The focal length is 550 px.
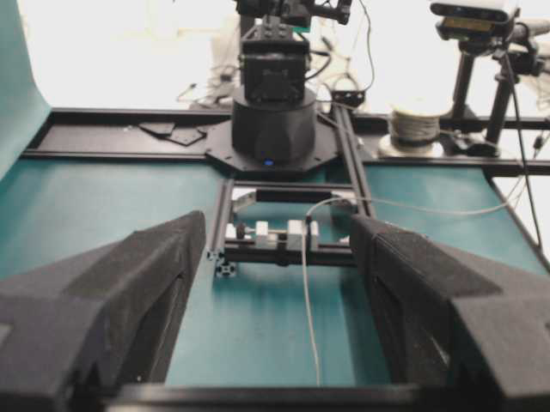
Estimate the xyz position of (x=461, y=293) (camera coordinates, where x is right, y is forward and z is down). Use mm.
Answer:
(34, 96, 16)

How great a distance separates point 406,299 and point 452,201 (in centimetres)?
65.3

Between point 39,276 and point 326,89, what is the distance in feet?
3.285

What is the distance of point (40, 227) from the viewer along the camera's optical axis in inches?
26.05

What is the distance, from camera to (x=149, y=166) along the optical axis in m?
0.804

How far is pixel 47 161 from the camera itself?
81.1 cm

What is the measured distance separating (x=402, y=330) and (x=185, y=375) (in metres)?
0.372

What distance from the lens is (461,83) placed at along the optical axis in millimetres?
871

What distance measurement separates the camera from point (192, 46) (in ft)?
4.788

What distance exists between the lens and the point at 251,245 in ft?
1.918

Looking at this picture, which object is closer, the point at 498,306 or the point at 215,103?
the point at 498,306

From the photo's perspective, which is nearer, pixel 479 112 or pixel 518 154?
pixel 518 154

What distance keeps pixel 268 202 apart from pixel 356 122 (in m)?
0.289

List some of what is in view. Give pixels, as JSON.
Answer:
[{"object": "wire spool", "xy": [418, 124]}]

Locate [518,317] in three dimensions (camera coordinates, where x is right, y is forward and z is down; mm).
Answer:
(42, 90, 19)

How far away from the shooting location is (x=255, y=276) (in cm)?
58.9

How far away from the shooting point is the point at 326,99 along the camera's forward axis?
0.992 meters

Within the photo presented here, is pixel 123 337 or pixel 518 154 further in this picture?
pixel 518 154
